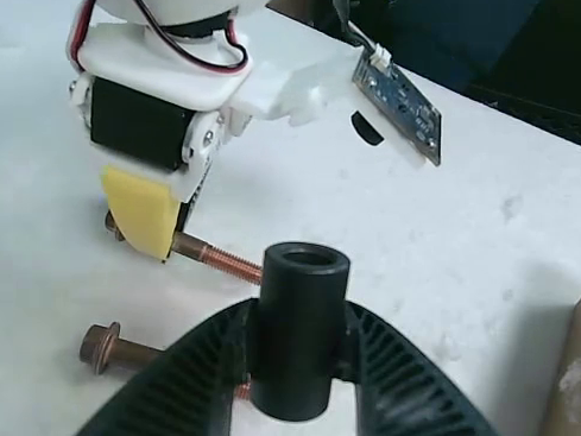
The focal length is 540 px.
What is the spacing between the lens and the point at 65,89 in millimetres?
340

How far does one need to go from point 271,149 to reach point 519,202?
0.527 feet

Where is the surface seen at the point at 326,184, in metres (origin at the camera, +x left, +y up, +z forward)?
(-0.021, 0.020, 0.318)

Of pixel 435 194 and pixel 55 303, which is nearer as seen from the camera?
pixel 55 303

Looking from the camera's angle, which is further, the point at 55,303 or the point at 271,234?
the point at 271,234

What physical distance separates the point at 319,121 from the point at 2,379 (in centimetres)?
23.7

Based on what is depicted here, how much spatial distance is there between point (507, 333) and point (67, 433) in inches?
7.78

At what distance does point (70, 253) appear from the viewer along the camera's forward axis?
0.824ft

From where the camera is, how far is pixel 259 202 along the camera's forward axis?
0.30m

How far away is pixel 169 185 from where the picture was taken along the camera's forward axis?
0.644ft

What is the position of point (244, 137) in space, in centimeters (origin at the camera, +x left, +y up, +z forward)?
(2.9, 5.0, 33.7)

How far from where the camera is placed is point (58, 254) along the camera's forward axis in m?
0.25

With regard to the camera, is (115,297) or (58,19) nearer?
(115,297)

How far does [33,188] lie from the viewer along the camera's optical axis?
10.89 inches

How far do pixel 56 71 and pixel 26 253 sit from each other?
15.5 centimetres

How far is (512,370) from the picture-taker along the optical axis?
9.66 inches

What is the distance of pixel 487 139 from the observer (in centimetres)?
38.5

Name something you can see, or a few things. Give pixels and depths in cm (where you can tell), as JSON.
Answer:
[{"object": "loose bolt", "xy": [115, 347], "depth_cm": 20.3}, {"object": "black sleeve", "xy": [301, 329]}]
